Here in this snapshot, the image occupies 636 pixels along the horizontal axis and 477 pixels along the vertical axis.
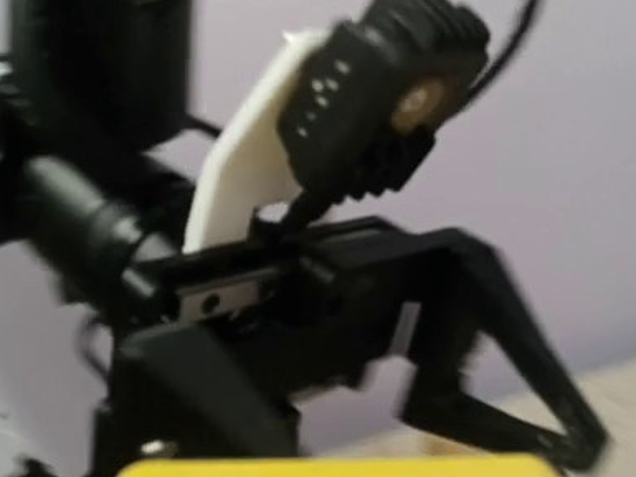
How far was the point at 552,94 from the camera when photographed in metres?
0.833

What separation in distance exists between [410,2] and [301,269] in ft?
0.281

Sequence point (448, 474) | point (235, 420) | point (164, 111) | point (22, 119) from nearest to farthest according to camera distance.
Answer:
point (448, 474) → point (235, 420) → point (164, 111) → point (22, 119)

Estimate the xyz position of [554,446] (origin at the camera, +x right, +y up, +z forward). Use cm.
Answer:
(7.4, -6.5, 25.3)

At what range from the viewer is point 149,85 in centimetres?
25.8

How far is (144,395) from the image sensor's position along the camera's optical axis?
18.6 centimetres

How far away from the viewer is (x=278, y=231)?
0.247 metres

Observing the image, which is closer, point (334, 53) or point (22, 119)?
point (334, 53)

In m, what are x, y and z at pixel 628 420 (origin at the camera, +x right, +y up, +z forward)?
(0.294, -0.170, 0.756)

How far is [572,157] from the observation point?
0.854 meters

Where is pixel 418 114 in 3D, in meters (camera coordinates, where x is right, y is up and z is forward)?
(0.025, 0.031, 0.208)

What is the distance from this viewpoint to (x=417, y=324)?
0.286 m

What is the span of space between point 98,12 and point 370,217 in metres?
0.109

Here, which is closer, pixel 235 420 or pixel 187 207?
pixel 235 420

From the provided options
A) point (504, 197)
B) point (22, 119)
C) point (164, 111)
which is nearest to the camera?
point (164, 111)

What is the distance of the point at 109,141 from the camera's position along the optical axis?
263mm

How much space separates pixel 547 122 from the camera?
838 mm

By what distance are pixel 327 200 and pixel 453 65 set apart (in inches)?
2.06

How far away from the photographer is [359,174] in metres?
0.214

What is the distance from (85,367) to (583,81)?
1.868 ft

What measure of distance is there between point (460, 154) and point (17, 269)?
0.431 m

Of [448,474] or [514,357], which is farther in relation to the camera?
[514,357]
